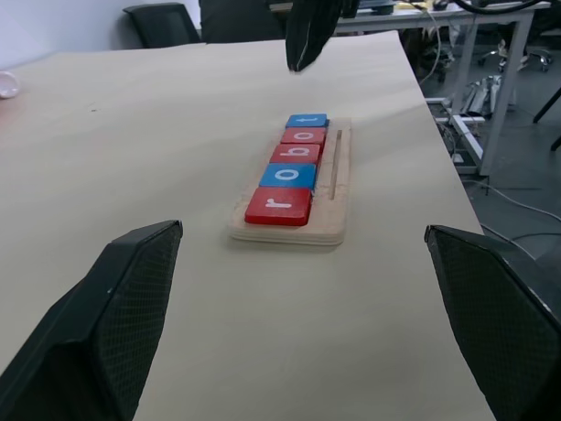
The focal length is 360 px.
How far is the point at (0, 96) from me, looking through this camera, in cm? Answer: 45.8 cm from the camera.
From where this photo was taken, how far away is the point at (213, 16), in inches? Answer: I'd say 41.0 in.
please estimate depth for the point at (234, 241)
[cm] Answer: It's roughly 18.1 cm from the lens.
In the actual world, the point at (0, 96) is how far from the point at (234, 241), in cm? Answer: Best guess: 47.4 cm.
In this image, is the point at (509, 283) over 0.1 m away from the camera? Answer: no
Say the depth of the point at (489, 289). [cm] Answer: Somewhere near 7.2 cm.
